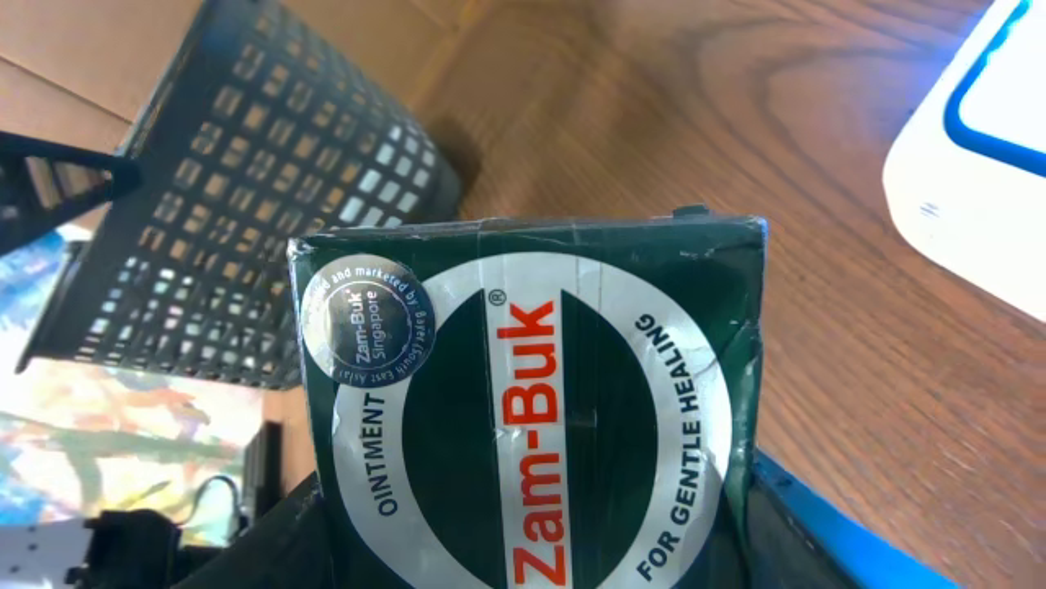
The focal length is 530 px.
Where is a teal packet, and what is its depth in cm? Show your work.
Position in the image: (531, 352)
Edges: (307, 401), (757, 397)
Span in the image = √((757 − 307)² + (401 − 397)²) = 450 px
Real span ≈ 5.9 cm
Depth = focal length × real span / span in the image = 530 × 5.9 / 450 = 6.9 cm
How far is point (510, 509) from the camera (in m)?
0.07
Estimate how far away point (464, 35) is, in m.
0.80
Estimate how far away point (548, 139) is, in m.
0.50
